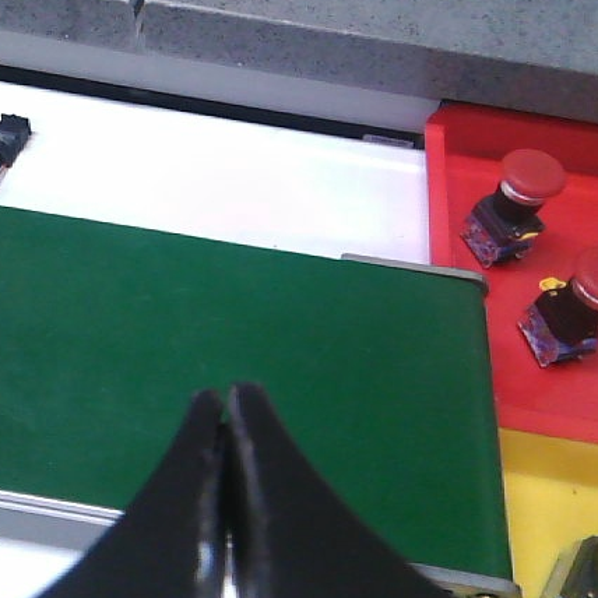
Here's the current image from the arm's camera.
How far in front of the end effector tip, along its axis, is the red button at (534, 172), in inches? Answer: Around 11.7 in forward.
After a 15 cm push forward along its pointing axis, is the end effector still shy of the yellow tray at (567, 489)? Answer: yep
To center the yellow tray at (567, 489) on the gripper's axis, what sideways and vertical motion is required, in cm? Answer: The gripper should go 17.9 cm to the right and 17.5 cm down.
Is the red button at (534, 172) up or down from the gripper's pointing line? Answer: In the end effector's frame, pointing straight at the red button at (534, 172) requires the gripper to move down.
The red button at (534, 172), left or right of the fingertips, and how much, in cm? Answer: From here, 17.7 cm to the right.
